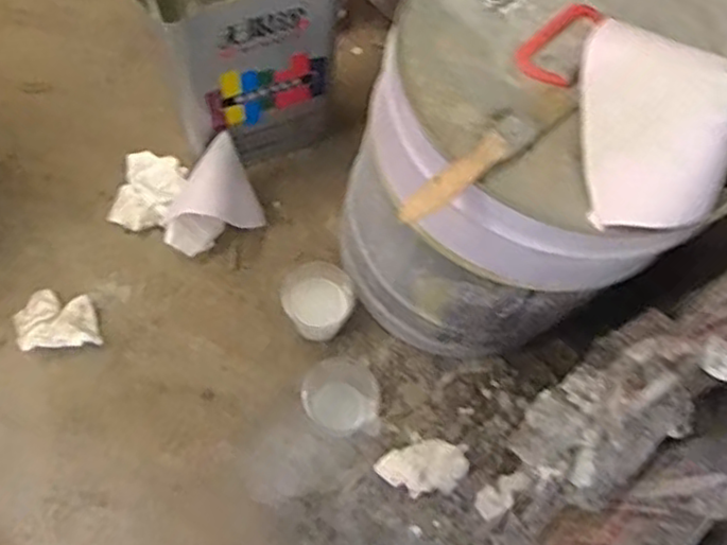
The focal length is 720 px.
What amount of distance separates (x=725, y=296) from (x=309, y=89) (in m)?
0.436

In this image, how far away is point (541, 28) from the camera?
0.518m

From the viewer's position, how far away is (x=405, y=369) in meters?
0.771

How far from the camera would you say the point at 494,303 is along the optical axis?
2.008ft

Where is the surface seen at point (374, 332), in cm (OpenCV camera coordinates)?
(0.9, 6.2, 78.2)

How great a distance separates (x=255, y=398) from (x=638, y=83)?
1.555 feet

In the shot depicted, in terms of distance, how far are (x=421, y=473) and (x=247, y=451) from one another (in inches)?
6.73

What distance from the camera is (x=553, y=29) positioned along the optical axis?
51.8 centimetres

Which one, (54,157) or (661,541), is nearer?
(661,541)

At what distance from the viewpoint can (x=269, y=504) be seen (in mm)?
715

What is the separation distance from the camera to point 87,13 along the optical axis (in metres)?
0.889

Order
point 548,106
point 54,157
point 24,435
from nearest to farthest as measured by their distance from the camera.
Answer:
point 548,106, point 24,435, point 54,157

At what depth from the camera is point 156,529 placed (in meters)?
0.701

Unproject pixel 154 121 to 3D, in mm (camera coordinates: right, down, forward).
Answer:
(-253, -183, 840)

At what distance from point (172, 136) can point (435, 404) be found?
427mm

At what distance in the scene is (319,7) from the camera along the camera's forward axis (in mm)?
653

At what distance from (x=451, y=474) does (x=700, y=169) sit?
0.401m

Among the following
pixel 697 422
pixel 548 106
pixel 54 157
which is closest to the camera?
pixel 548 106

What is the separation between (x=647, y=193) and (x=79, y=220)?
0.604 metres

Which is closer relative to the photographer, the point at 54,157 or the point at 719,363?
the point at 719,363

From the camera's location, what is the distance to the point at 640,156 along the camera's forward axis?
1.480 feet

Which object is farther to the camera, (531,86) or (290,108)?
(290,108)

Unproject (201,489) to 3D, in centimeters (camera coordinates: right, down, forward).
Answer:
(-16.1, 21.2, 71.5)
